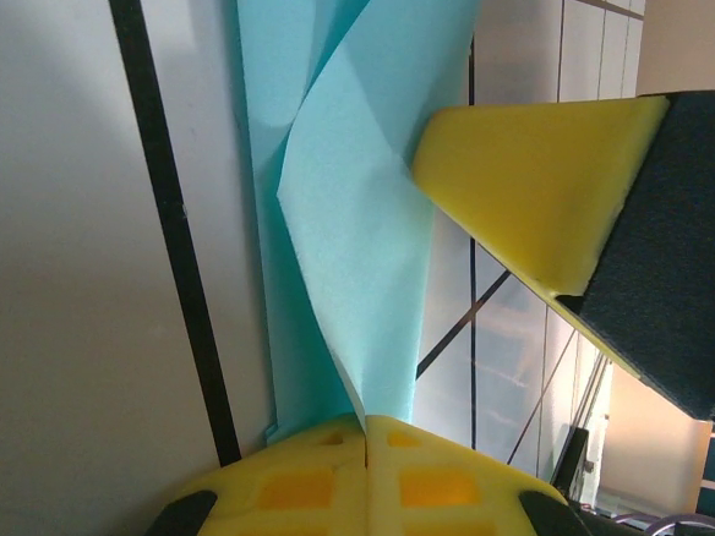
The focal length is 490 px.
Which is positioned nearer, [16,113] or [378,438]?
[16,113]

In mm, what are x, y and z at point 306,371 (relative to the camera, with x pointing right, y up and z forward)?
(-9, -19, 88)

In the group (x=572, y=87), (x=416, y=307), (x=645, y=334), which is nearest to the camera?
(x=645, y=334)

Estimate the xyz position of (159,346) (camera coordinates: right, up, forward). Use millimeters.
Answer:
(-26, -10, 63)

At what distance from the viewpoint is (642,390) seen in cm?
59.4

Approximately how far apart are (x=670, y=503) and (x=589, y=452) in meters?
0.283

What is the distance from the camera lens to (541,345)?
25.3cm

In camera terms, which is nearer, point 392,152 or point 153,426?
point 153,426

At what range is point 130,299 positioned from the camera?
0.058 meters

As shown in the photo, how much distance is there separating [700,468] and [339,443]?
69.9 centimetres

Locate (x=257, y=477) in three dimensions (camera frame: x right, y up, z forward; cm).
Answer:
(-1.4, -3.0, 6.9)

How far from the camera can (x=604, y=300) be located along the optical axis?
78mm

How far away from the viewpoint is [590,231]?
0.076 m

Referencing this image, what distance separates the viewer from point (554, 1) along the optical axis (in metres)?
0.188

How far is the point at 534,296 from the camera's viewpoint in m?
0.226

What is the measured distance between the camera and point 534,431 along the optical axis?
268 millimetres

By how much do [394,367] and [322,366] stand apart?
0.017 m

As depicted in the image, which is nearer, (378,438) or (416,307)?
(378,438)

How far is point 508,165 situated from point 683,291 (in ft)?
0.112

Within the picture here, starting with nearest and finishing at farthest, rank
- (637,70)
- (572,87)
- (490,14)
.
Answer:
(490,14), (572,87), (637,70)

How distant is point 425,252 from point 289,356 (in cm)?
3.7

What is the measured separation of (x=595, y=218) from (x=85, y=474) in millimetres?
79

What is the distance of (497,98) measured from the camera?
0.151 m
